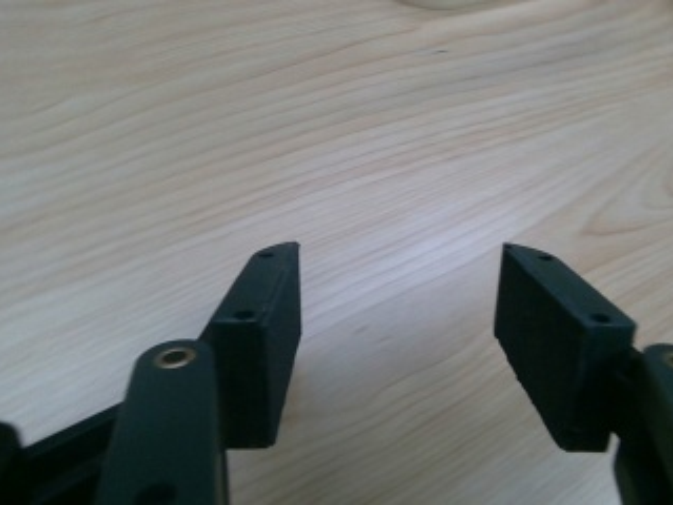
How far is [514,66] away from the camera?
8.17 inches

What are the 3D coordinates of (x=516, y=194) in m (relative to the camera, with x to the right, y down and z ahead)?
(0.065, -0.021, 0.161)

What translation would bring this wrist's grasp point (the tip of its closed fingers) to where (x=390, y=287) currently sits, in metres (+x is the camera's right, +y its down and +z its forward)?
(0.001, 0.008, 0.024)

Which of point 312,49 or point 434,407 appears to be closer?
point 434,407

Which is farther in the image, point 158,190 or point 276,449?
point 158,190

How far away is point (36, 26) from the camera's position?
190 millimetres

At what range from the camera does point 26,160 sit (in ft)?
0.49

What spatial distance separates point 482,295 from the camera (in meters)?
0.14

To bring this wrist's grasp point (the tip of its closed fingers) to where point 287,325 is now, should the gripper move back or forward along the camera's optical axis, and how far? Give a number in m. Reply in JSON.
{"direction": "back", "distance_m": 0.024}

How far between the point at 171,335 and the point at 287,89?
108mm

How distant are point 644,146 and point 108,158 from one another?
206 mm

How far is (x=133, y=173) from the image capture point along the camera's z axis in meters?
0.15

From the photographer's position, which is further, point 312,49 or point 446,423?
point 312,49

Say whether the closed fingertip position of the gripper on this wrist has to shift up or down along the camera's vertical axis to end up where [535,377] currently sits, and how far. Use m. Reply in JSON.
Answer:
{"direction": "down", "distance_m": 0.021}

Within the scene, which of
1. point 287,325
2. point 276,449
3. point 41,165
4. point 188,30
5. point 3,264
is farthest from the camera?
point 188,30

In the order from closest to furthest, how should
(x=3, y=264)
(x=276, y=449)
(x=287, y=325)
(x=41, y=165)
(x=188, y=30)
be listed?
(x=287, y=325), (x=276, y=449), (x=3, y=264), (x=41, y=165), (x=188, y=30)

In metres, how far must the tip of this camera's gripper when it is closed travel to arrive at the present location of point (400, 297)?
0.03

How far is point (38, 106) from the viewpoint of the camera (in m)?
0.16

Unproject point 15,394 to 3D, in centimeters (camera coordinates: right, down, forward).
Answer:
(-7.5, 3.4, 11.0)

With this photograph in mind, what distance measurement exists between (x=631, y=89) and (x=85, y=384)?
24.5cm

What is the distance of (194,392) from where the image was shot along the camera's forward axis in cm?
6.0

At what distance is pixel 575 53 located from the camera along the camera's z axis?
8.63 inches

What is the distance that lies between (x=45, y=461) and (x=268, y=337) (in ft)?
0.11

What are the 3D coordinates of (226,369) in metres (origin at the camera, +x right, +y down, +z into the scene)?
(-0.017, 0.019, 0.074)

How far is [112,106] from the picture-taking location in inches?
6.59

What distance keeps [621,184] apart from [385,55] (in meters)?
0.11

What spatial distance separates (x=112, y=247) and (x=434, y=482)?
0.11 metres
